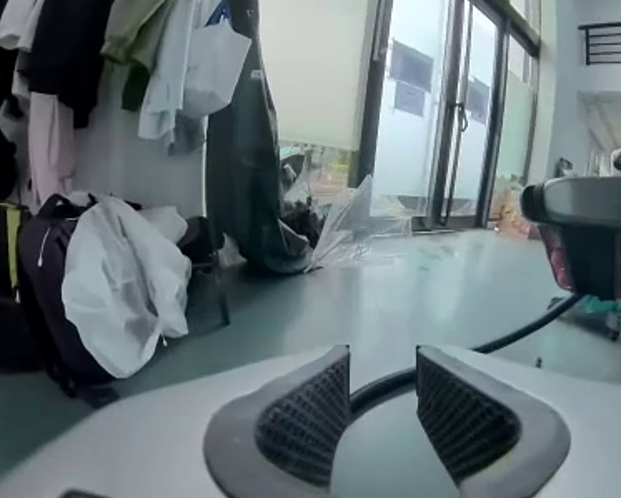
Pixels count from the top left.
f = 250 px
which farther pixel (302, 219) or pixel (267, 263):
pixel (302, 219)
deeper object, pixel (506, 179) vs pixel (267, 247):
pixel (506, 179)
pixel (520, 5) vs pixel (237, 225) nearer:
pixel (237, 225)
